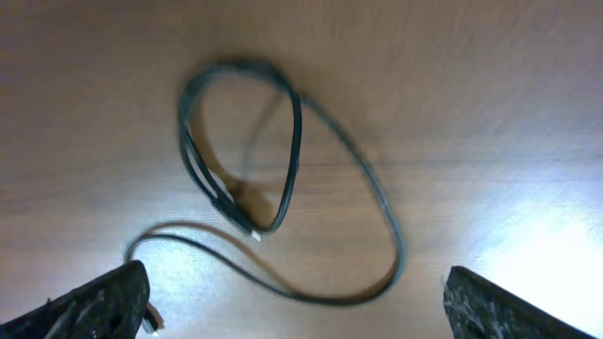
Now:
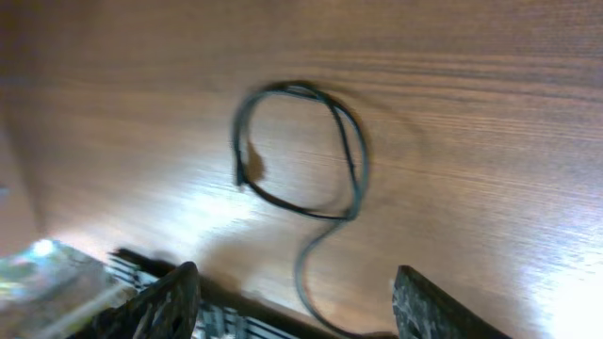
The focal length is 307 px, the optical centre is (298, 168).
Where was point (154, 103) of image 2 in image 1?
[29, 227]
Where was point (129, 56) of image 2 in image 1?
out of view
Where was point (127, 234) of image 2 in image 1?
out of view
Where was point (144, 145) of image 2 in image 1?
[27, 276]
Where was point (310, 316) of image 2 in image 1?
out of view
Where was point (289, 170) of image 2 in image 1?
[219, 282]
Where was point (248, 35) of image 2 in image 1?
[131, 141]
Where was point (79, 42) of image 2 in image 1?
out of view
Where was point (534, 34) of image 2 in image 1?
[447, 119]
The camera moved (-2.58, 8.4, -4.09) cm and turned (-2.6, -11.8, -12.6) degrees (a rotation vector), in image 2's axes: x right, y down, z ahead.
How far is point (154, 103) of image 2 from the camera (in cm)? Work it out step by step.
In image 1: (29, 227)
Lens distortion: small
With the camera's turn undone = (29, 227) rotated by (2.6, 11.8, 12.6) degrees = (121, 160)
Parallax in y = 160 - 103 = 57 px
Pixels from centre = 160 - 168 = -8 px
Depth = (focal length * move down - pixels from centre * move ahead) / parallax = (307 * 8.4 - (-8) * (-4.09)) / 57 = (2578.8 - 32.72) / 57 = 2546.08 / 57 = 44.7 cm
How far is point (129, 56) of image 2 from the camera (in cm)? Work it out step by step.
In image 1: out of view, so can't triangulate
Estimated depth: about 43.8 cm
